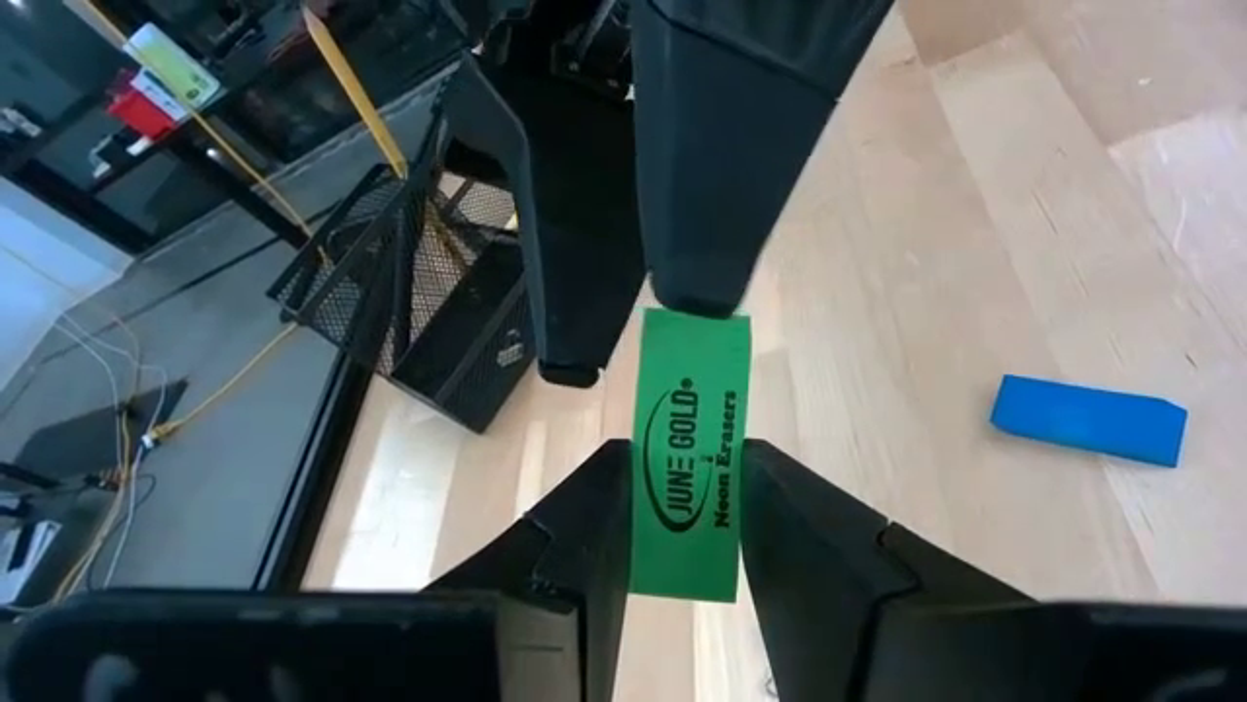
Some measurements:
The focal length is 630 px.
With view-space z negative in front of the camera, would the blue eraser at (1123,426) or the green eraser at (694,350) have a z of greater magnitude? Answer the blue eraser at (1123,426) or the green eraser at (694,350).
the blue eraser

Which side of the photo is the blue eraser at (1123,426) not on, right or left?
left

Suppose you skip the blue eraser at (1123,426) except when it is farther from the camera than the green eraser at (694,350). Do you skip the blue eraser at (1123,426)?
no

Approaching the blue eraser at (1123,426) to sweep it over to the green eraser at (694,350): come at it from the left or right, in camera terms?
right

